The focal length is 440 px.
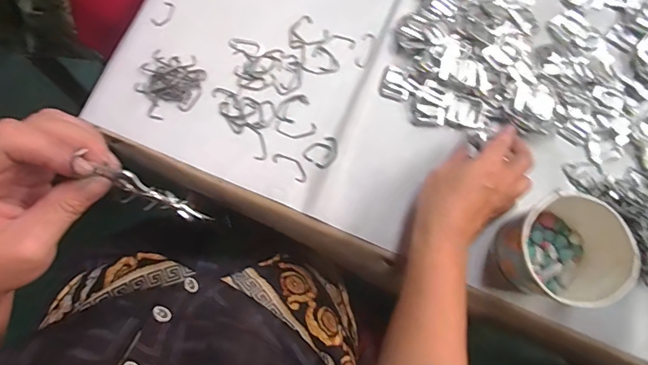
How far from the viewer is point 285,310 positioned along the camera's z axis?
18.62 inches

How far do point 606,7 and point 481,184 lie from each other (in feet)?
0.953

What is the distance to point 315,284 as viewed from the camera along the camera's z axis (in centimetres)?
51.4

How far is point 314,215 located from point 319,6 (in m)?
0.235

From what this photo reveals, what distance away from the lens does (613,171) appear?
48.1 centimetres

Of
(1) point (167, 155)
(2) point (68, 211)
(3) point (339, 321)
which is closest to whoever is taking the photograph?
(2) point (68, 211)

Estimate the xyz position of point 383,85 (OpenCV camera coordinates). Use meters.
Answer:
(0.063, -0.104, 0.478)

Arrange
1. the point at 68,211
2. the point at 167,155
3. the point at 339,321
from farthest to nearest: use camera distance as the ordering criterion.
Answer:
the point at 339,321 > the point at 167,155 > the point at 68,211

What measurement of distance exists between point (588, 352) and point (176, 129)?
1.515ft

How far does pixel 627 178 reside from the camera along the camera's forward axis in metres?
0.480

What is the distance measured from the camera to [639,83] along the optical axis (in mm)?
493

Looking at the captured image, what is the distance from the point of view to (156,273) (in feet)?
1.430

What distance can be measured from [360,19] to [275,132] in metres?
0.161

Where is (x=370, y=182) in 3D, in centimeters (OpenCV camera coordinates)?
(4.7, 0.0, 46.0)

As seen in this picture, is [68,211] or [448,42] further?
[448,42]

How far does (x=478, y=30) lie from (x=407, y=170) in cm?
17.1

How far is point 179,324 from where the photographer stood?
304 mm

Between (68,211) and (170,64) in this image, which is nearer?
(68,211)

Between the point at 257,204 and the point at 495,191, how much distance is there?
0.731ft

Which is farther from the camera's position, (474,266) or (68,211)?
(474,266)

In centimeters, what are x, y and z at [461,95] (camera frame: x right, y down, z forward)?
(14.2, -9.1, 47.3)

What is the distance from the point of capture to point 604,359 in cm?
44.3

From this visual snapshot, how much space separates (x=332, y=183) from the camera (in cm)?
45.3
